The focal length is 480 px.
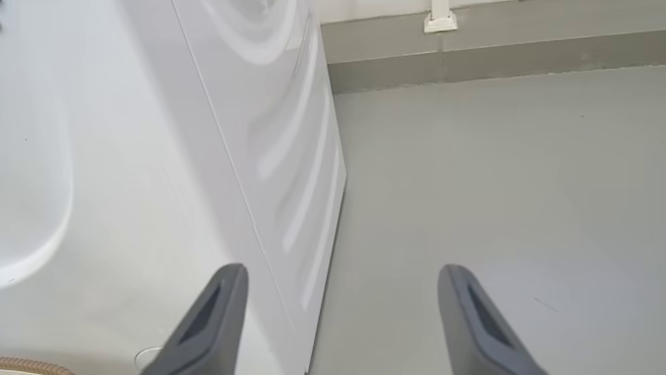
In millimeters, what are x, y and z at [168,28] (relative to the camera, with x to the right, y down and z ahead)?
(-95, -92, 282)

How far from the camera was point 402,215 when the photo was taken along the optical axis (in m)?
0.723

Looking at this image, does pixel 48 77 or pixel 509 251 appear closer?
pixel 48 77

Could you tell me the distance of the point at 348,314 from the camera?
60.0 centimetres

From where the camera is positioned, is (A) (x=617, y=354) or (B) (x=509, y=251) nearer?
(A) (x=617, y=354)

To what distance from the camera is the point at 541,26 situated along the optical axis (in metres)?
1.001

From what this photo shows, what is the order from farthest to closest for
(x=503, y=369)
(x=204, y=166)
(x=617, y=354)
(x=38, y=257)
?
(x=617, y=354) > (x=38, y=257) > (x=204, y=166) > (x=503, y=369)

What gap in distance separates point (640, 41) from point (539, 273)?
0.590 m

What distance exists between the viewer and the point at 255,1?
0.412 metres

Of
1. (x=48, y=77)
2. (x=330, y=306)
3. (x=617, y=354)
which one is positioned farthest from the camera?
(x=330, y=306)

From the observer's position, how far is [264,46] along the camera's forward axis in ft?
1.422

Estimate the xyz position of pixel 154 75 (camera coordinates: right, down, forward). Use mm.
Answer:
(-99, -63, 270)

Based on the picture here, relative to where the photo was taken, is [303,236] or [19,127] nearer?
[19,127]

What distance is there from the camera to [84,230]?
358mm

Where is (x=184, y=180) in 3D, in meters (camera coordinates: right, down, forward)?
(-0.095, -0.005, 0.312)

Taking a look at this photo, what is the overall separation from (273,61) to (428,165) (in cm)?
42.4

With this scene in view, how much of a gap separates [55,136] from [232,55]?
13.5cm

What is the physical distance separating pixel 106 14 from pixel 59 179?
14.6 centimetres

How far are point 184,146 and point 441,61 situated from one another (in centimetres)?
79.6

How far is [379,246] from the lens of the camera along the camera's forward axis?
0.681 meters

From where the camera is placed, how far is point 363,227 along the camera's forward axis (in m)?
0.721

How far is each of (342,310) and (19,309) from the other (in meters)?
0.347

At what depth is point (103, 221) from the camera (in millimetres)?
347
